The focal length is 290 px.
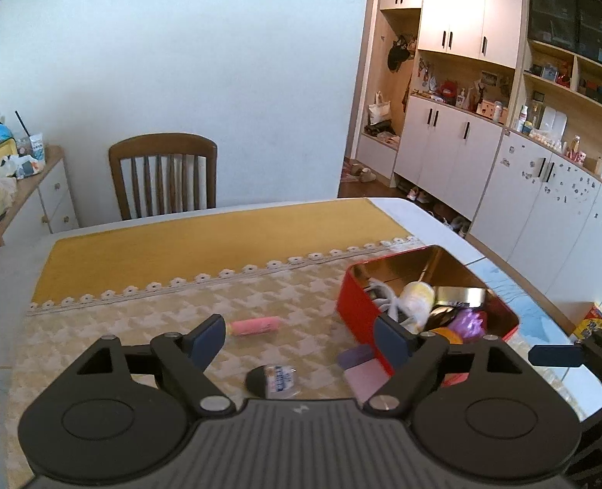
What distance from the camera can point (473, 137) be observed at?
5.924 feet

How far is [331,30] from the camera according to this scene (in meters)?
1.007

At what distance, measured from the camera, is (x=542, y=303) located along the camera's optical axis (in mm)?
1467

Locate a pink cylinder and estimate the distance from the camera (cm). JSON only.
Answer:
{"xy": [255, 326], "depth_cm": 31.5}

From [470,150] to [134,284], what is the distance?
2300mm

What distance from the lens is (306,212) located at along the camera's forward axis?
0.572 meters

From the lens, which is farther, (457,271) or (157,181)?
(157,181)

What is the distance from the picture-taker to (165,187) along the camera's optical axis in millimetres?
1086

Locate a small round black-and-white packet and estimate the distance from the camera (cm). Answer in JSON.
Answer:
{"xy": [273, 380], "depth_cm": 25.8}

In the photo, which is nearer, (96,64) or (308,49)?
(96,64)

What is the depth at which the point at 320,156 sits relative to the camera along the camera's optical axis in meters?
1.368

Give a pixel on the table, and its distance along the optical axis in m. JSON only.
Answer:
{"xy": [425, 221], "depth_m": 0.621}

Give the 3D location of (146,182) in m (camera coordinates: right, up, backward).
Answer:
(-0.622, 0.253, -1.021)

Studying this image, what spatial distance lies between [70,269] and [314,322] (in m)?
0.393

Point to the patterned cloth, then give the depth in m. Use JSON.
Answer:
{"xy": [156, 321], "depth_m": 0.313}

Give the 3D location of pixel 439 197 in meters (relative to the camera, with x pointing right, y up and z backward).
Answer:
(1.194, 0.410, -2.266)

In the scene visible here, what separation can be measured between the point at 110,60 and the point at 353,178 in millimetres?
2537

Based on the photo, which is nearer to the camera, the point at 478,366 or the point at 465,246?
the point at 478,366

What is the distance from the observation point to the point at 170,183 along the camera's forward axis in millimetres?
1047

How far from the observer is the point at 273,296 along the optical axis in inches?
14.85

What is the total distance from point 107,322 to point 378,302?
33.1 centimetres
